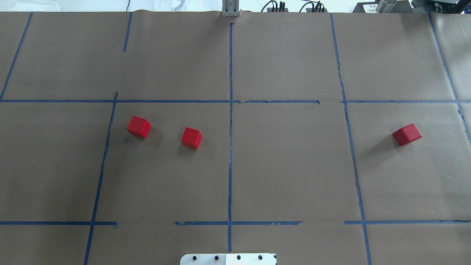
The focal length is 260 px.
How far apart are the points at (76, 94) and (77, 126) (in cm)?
12.6
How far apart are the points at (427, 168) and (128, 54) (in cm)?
110.0
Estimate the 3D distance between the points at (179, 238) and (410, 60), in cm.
103.3
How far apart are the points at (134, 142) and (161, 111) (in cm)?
13.7
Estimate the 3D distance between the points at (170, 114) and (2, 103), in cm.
58.3
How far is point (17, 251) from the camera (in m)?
0.717
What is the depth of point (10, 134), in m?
0.850
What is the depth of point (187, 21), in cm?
102.2
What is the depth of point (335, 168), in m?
0.818
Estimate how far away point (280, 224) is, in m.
0.758
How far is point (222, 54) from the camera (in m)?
0.970
